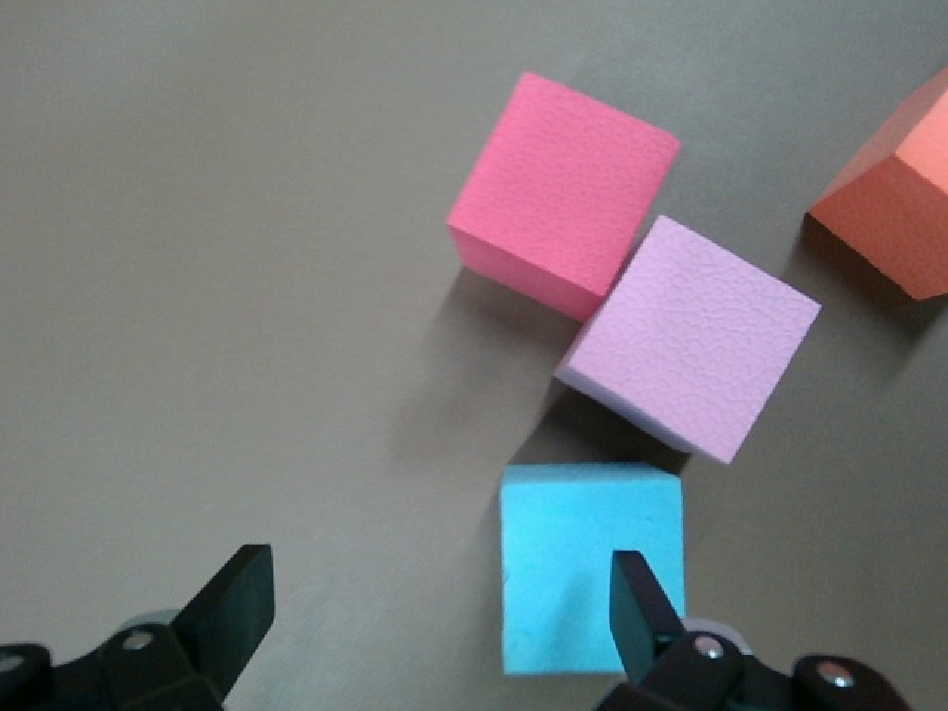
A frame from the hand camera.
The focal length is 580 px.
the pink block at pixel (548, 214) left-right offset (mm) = 34 to the right
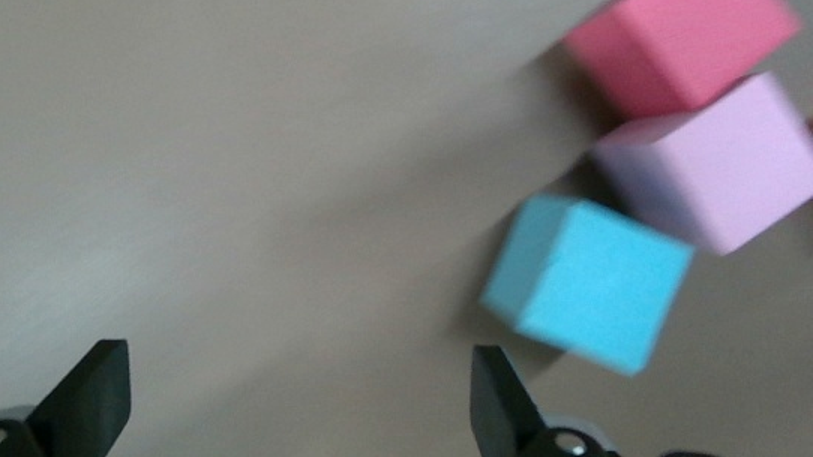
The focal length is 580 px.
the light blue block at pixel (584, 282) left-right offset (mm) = 121 to the right
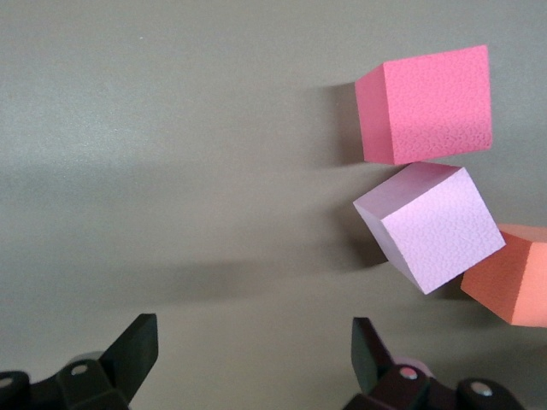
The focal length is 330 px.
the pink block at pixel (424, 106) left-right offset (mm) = 96 to the right
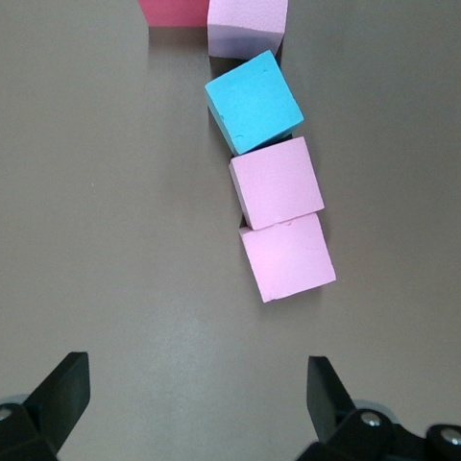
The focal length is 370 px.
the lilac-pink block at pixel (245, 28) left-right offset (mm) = 28 to the right
